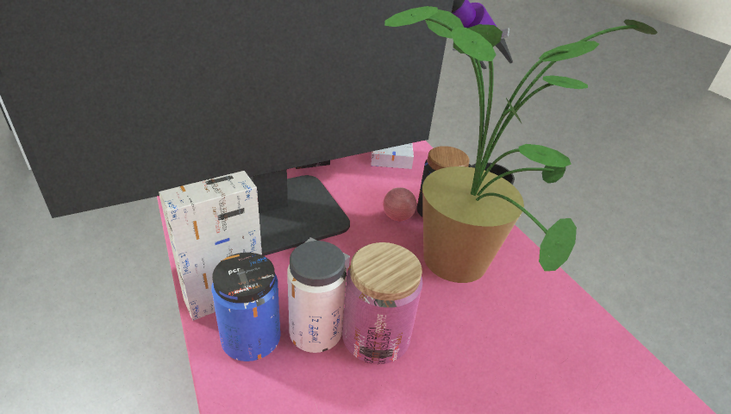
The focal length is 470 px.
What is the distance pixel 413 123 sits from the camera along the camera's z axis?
0.805m

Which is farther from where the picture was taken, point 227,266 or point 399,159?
point 399,159

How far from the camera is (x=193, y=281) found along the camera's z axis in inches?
22.32

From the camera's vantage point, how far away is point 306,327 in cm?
54.6

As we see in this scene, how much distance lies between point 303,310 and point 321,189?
0.342 m

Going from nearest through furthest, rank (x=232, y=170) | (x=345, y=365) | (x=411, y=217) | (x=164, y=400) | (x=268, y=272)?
(x=268, y=272)
(x=345, y=365)
(x=232, y=170)
(x=411, y=217)
(x=164, y=400)

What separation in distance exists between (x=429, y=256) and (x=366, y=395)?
0.756ft

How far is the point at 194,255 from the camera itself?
1.791 feet

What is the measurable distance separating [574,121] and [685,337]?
1.496 m

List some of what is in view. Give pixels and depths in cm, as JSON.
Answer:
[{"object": "box", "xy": [394, 157], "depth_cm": 91.6}, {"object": "jar", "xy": [316, 295], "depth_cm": 51.1}, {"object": "monitor", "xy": [213, 97], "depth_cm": 61.1}]

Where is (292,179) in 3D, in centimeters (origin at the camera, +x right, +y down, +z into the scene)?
(-13.3, -4.9, 85.4)

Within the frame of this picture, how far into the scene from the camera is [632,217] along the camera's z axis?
1.954 meters

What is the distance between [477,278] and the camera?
69.7 centimetres

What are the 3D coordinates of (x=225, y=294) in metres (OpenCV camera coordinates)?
(-0.147, 0.092, 0.494)

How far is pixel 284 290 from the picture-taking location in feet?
2.155

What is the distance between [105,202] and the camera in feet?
2.046

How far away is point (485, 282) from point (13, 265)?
59.66 inches

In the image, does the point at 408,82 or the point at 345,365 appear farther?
the point at 408,82
